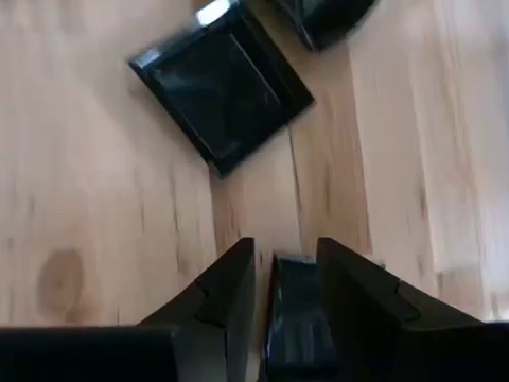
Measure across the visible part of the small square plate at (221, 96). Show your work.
Real size: about 6.3 cm
Opposite edges: (186, 28), (272, 136)
Size in the image = sqrt((272 - 186)^2 + (136 - 28)^2) = 138 px
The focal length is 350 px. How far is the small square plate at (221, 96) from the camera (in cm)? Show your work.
Distance = focal length * real size / size in the image = 350 * 6.3 / 138 = 16.0 cm
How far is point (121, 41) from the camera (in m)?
0.15
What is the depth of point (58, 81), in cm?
14.3
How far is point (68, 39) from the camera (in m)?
0.15
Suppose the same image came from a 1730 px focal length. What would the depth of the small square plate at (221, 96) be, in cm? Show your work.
Distance = focal length * real size / size in the image = 1730 * 6.3 / 138 = 79.0 cm
